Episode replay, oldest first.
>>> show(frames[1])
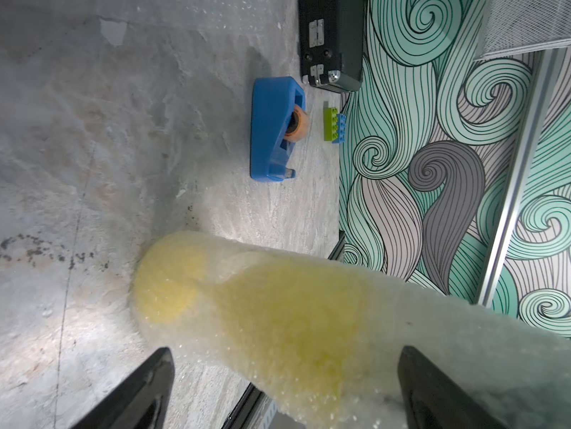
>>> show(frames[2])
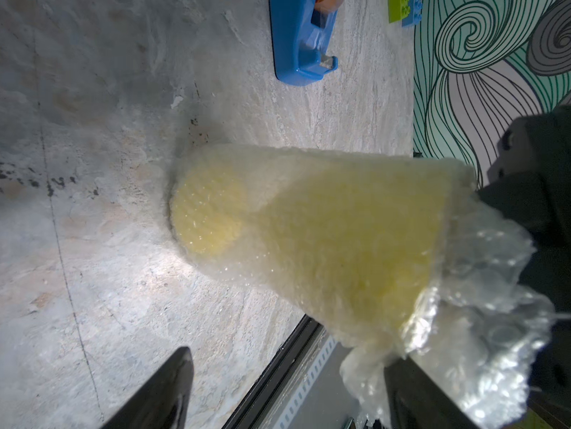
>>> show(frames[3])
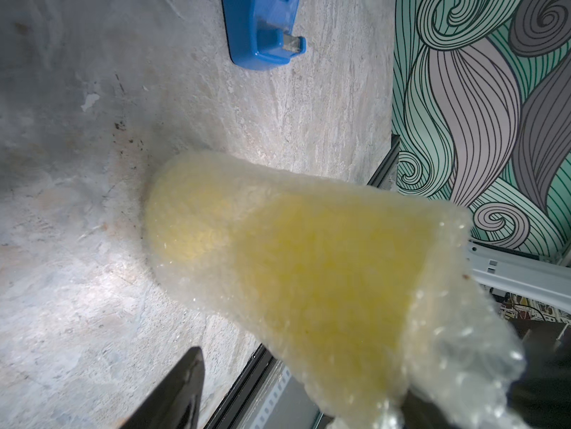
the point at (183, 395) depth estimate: 2.9 inches
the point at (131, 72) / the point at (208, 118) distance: 2.2 inches
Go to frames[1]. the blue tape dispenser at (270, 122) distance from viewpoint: 11.6 inches
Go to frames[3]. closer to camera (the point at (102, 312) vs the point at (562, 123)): The point at (102, 312)
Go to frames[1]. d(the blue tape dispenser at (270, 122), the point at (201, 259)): 7.3 inches
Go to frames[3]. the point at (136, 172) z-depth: 6.1 inches
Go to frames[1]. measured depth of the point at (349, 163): 28.6 inches
